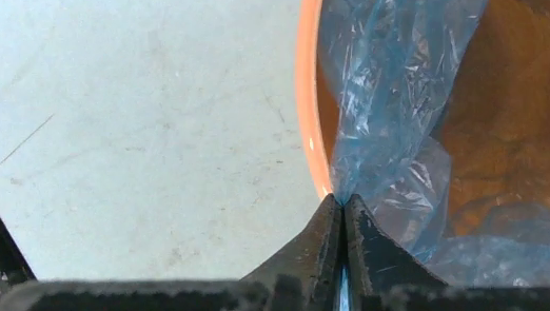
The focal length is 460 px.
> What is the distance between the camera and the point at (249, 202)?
Approximately 40.0 centimetres
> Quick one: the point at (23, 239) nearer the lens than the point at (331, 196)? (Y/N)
N
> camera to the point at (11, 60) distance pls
Approximately 37.8 centimetres
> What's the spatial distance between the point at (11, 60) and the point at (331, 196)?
Approximately 33.7 centimetres
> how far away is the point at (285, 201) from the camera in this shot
Approximately 40.1 centimetres
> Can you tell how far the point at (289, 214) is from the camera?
Approximately 40.3 centimetres
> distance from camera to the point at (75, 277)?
Approximately 40.6 centimetres
